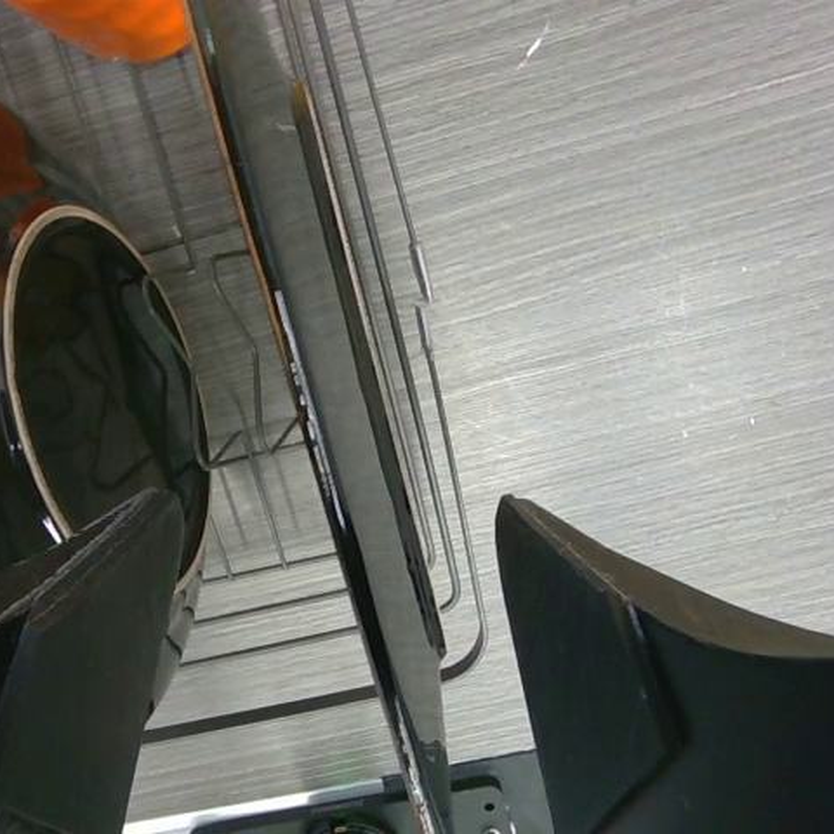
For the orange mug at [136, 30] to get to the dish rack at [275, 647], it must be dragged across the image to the right.
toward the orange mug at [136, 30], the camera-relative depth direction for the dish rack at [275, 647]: closer
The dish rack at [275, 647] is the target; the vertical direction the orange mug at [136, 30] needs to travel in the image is down.
